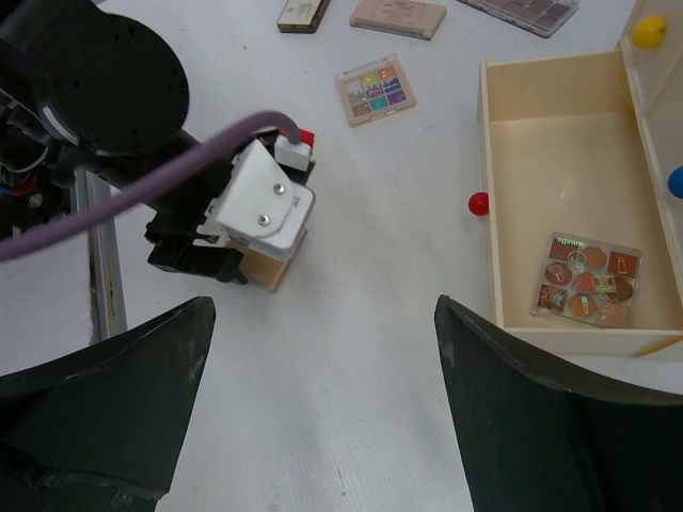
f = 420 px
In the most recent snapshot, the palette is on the right.
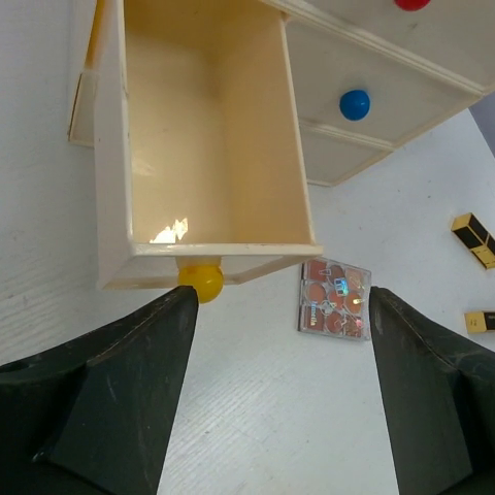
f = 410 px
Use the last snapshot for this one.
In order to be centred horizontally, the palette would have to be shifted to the left.
